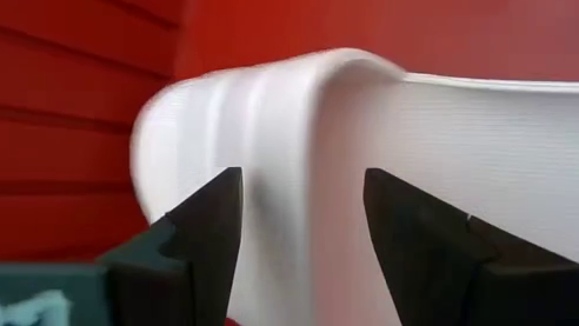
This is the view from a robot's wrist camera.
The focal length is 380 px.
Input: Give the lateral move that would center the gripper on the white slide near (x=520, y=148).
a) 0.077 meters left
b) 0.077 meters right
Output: b
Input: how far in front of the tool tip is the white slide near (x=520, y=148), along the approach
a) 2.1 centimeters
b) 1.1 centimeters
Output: a
